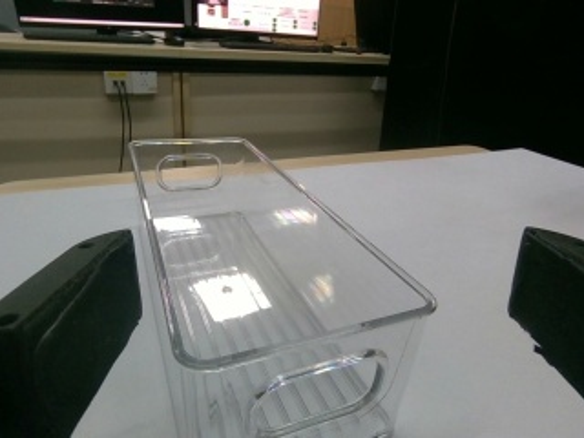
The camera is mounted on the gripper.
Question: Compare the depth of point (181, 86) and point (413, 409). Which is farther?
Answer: Point (181, 86).

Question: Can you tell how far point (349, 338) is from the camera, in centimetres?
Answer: 13.9 centimeters.

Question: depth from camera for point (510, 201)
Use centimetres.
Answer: 46.4 centimeters.

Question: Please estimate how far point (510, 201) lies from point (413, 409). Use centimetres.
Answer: 35.2 centimeters.

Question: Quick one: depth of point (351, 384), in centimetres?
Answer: 20.2 centimeters.

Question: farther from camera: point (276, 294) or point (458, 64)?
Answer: Point (458, 64).

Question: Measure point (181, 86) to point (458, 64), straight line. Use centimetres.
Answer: 104.7 centimeters.

